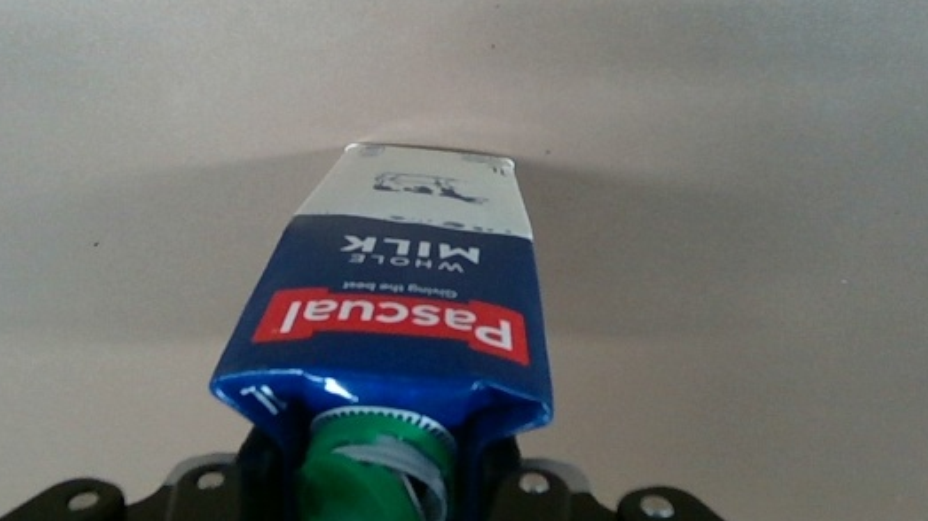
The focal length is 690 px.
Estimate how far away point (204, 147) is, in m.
0.310
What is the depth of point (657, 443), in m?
0.354
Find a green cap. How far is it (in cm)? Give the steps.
Pixel: (361, 513)
Endpoints: (298, 496), (424, 518)
Apparent size = sqrt((424 - 298)^2 + (518 - 496)^2) = 128 px
True size: about 2.3 cm
Distance = focal length * true size / apparent size = 690 * 2.3 / 128 = 12.4 cm
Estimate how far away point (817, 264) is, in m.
0.321
